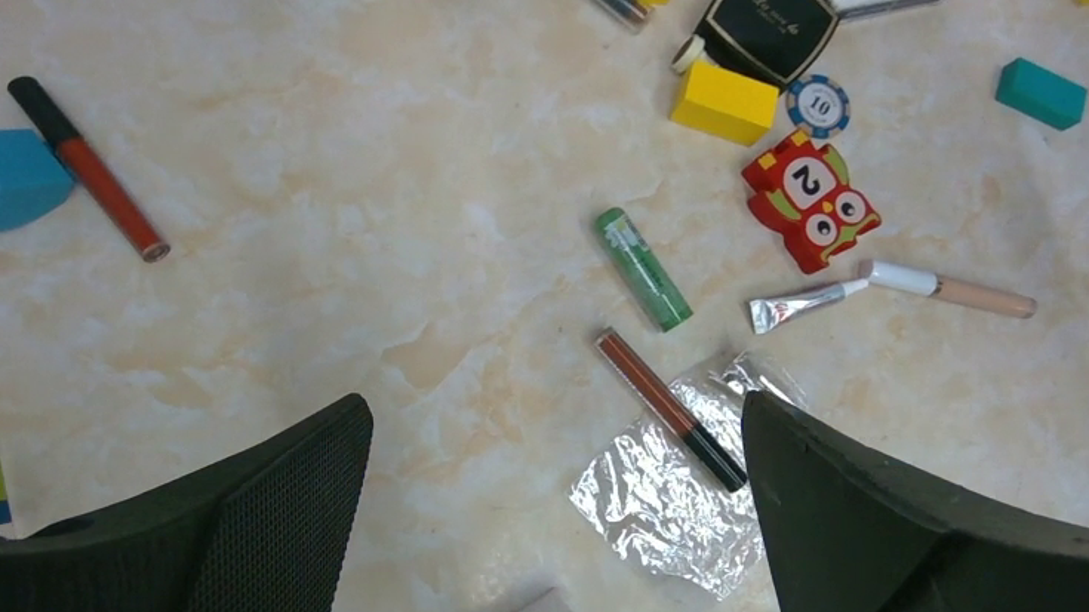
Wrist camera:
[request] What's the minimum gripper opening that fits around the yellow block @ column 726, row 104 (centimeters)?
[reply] 3.3
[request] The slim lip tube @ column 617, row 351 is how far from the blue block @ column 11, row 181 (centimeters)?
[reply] 28.2
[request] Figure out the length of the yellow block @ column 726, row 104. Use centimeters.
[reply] 5.3
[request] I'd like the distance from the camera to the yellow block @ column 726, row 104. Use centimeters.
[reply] 34.0
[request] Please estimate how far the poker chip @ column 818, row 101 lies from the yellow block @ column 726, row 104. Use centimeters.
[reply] 7.3
